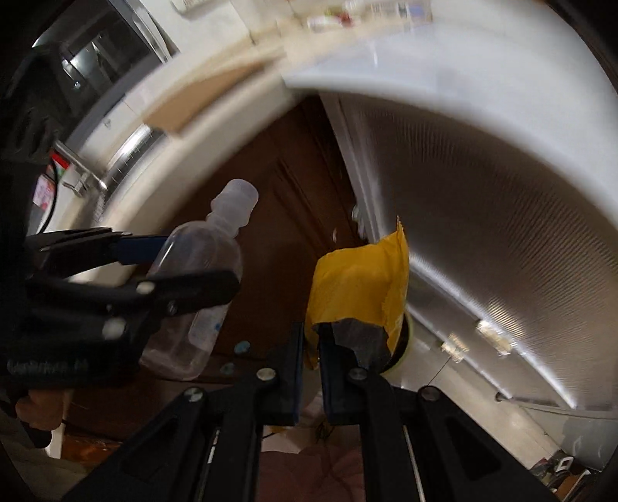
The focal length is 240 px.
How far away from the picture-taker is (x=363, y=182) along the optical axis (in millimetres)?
272

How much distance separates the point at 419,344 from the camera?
0.663 meters

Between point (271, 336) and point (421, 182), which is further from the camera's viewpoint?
point (271, 336)

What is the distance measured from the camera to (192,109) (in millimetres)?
191

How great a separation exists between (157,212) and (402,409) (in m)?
0.211

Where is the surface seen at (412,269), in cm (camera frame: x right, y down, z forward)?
(16.8, 0.7, 36.6)

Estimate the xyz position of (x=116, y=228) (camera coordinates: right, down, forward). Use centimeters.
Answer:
(-16.9, -3.2, 15.1)

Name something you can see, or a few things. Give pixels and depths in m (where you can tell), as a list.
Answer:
- crumpled yellow wrapper [359,286]: 0.088 m
- bottle [201,248]

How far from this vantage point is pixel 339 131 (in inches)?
8.24

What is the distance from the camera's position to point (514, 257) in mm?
158

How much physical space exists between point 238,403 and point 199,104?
266 millimetres

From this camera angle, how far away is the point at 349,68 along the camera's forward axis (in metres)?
0.128

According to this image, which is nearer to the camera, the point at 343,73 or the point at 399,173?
the point at 343,73

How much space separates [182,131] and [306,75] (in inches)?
4.89

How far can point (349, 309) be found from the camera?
0.288 feet

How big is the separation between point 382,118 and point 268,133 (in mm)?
110

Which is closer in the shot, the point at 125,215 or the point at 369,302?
the point at 369,302

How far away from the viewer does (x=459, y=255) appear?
0.802 feet
